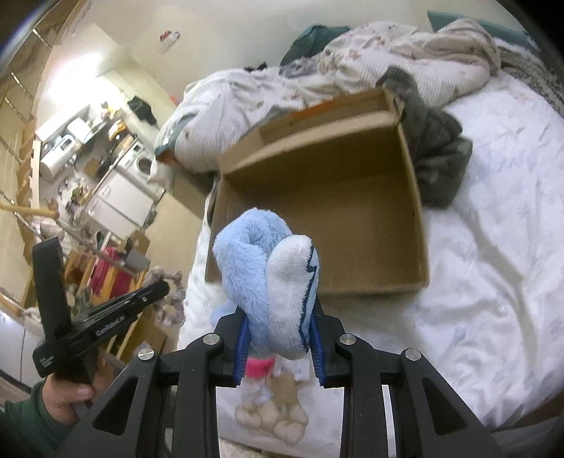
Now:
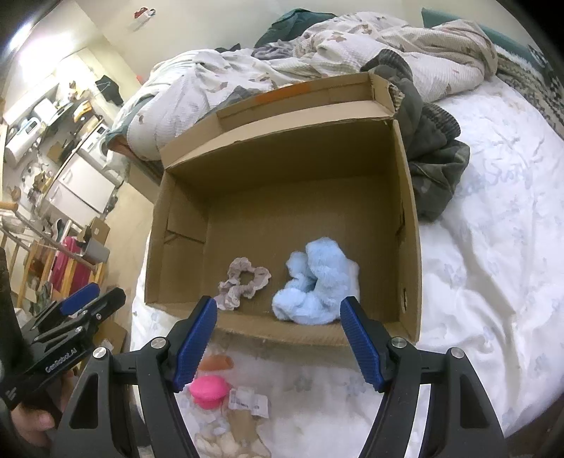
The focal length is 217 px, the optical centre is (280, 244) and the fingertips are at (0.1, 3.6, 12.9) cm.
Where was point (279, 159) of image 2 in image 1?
[316, 163]
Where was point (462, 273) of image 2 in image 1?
[473, 247]
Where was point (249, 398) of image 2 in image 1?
[292, 364]
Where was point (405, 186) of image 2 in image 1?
[410, 179]
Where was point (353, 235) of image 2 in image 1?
[379, 222]
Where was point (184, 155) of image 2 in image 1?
[237, 163]
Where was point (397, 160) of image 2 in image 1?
[403, 158]
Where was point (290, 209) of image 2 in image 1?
[327, 205]
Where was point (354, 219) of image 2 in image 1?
[379, 210]
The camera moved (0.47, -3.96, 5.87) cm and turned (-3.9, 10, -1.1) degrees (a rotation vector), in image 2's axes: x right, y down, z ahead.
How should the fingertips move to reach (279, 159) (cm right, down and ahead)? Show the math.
In image 1: (316, 163)
Lens distortion: too large to triangulate
Estimated depth ≈ 23.4 cm
Right of the camera ≈ -0.1 cm
Down from the camera ≈ -9.6 cm
From the fingertips = (right, down, depth) - fingertips = (-0.1, -9.6, 23.4) - (0.1, 3.6, 12.9) = (-0.2, -13.2, 10.5) cm
Would closing now pinch that exact spot? no
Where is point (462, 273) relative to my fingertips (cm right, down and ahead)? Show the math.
In image 1: (473, 247)
Lens distortion: too large to triangulate
Estimated depth ≈ 18.9 cm
Right of the camera ≈ 21.7 cm
Down from the camera ≈ 3.4 cm
From the fingertips = (right, down, depth) - fingertips = (21.7, 3.4, 18.9) - (0.1, 3.6, 12.9) = (21.6, -0.2, 6.0) cm
Would closing now pinch that exact spot? no
